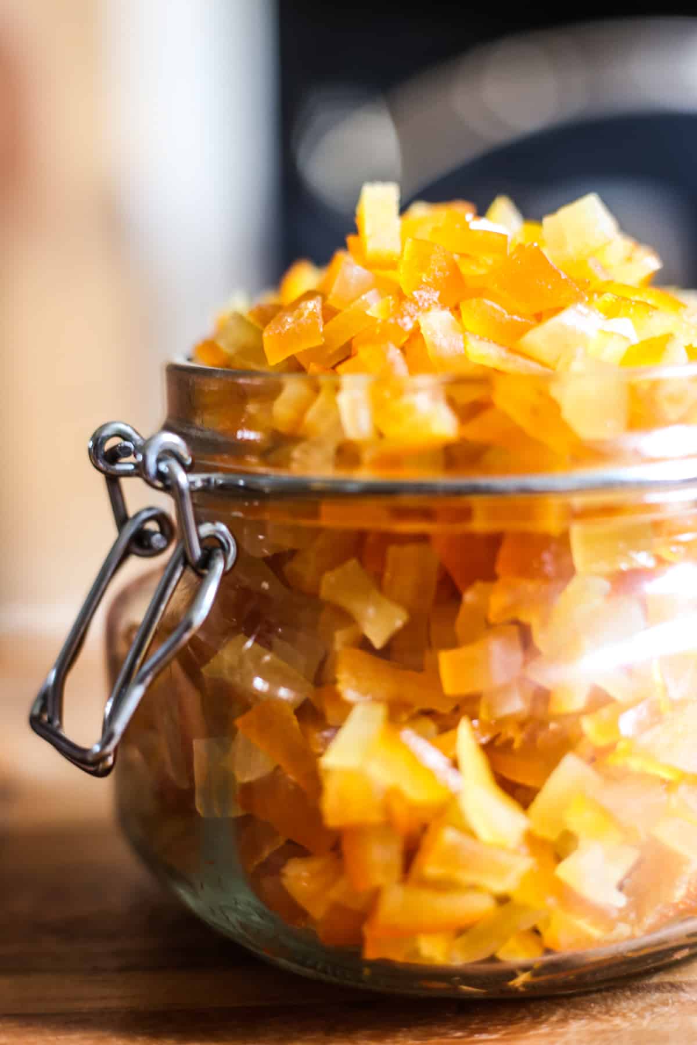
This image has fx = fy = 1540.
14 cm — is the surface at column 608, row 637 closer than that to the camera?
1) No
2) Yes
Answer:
1) No
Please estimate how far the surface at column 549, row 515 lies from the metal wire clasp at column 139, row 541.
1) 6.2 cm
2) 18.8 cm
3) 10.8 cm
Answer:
1) 6.2 cm
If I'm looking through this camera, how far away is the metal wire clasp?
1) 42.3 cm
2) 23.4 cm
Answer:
2) 23.4 cm
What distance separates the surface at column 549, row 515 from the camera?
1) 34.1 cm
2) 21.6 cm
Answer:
2) 21.6 cm
